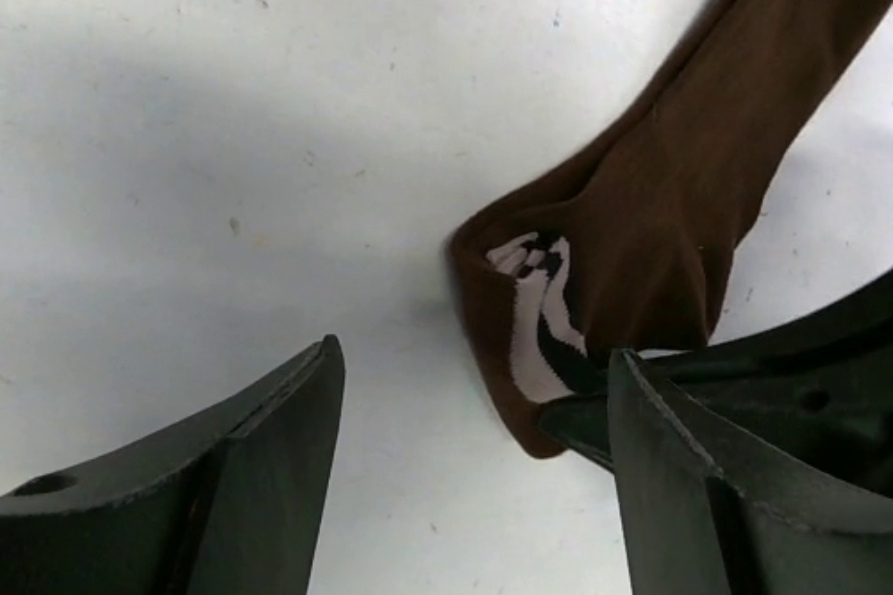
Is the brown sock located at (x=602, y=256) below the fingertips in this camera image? No
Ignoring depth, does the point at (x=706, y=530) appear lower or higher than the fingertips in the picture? Lower
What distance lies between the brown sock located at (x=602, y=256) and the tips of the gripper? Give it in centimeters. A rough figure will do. Approximately 9 centimeters
